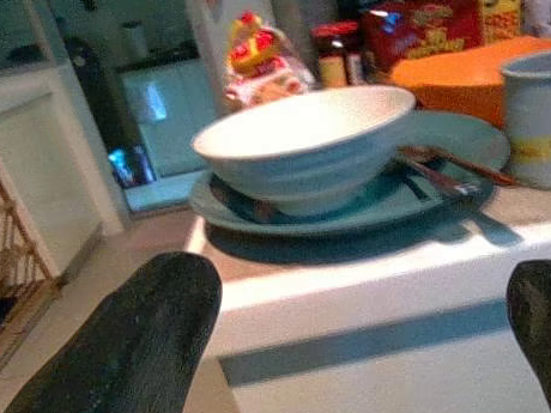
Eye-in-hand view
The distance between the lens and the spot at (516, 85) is 12.1in.
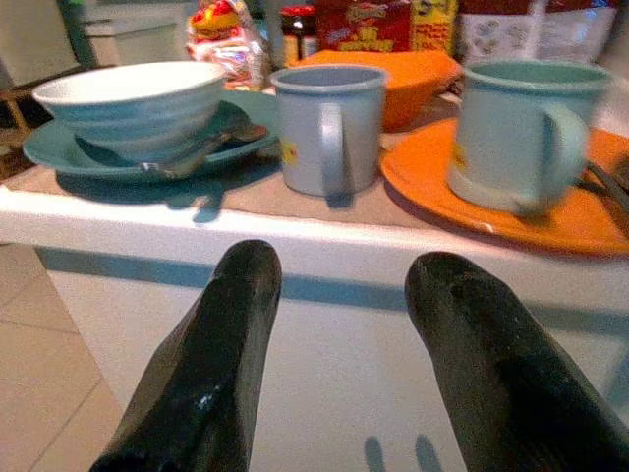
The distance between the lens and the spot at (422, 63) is 18.5in.
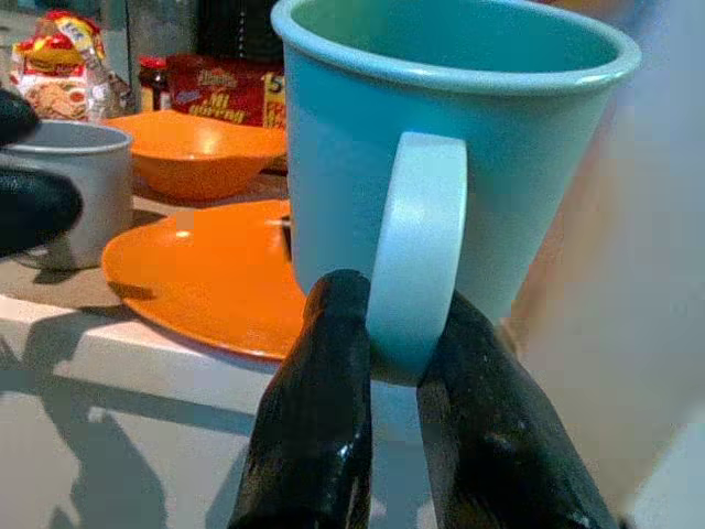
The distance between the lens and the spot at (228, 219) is 14.4in.
